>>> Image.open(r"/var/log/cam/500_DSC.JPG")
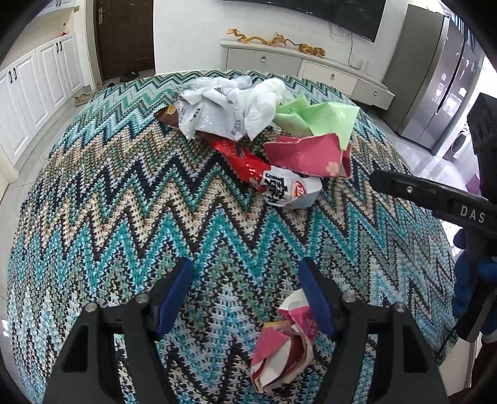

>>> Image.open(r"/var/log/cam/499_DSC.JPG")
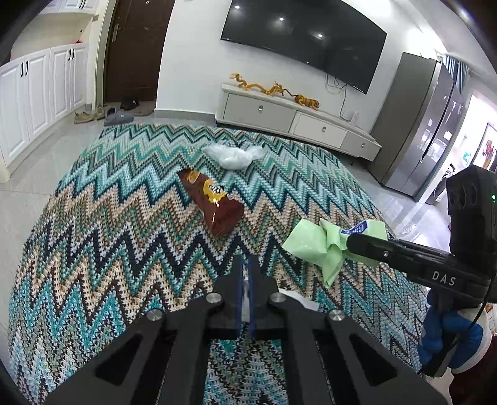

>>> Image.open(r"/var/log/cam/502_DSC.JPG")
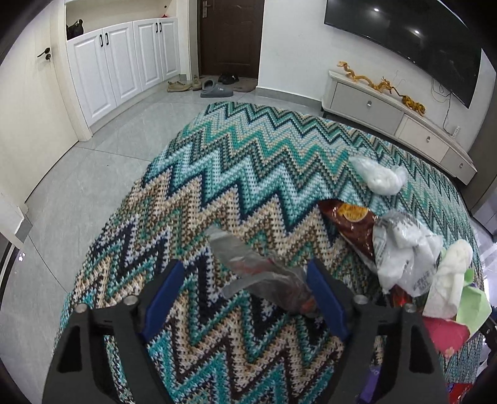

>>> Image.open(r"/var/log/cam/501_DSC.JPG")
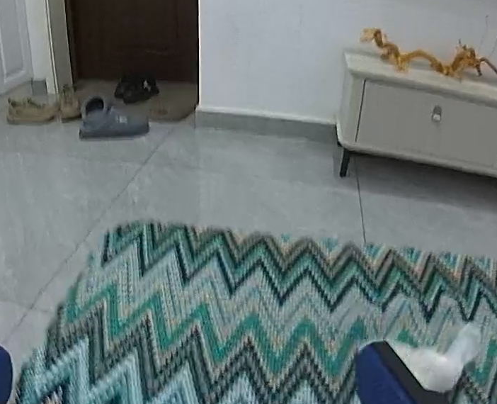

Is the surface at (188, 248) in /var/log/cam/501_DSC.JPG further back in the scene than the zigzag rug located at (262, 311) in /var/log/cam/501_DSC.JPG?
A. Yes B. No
A

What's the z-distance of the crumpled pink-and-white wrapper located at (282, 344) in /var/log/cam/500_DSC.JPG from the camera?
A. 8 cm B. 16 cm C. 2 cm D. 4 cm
A

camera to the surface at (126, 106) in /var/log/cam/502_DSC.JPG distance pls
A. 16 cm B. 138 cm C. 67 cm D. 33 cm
B

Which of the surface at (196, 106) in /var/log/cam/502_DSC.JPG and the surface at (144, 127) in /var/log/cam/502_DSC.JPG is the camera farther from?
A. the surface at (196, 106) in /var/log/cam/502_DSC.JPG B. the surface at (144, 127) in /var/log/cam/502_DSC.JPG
A

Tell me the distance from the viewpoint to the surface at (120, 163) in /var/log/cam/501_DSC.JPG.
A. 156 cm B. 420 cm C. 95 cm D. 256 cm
A

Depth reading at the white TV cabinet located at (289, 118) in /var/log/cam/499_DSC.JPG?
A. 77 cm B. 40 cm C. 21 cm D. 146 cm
D

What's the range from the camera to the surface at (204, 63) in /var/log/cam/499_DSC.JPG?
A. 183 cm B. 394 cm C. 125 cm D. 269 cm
C

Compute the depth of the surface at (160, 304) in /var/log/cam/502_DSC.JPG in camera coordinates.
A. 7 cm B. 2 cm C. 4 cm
A

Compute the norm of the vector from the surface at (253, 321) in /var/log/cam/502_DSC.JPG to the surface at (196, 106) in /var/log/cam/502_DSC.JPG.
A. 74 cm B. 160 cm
B

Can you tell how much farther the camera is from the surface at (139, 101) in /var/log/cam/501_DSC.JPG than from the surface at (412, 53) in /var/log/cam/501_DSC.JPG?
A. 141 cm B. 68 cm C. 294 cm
B

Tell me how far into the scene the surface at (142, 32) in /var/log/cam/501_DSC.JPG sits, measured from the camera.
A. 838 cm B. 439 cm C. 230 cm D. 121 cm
C

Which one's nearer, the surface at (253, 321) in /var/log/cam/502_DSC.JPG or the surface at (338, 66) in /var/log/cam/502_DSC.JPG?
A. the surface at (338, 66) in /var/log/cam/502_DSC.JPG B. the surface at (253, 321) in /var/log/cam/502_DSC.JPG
B

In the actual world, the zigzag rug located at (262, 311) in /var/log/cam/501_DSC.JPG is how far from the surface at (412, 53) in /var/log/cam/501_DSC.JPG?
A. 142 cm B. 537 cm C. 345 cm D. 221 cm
A

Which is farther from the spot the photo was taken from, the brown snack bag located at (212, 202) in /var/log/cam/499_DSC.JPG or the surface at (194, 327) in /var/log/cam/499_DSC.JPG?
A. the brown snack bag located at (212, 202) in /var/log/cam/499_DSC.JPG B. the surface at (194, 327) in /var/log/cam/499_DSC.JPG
A

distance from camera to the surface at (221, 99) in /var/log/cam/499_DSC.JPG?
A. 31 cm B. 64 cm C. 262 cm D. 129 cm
D

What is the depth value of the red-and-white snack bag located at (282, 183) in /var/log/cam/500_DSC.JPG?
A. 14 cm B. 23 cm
A

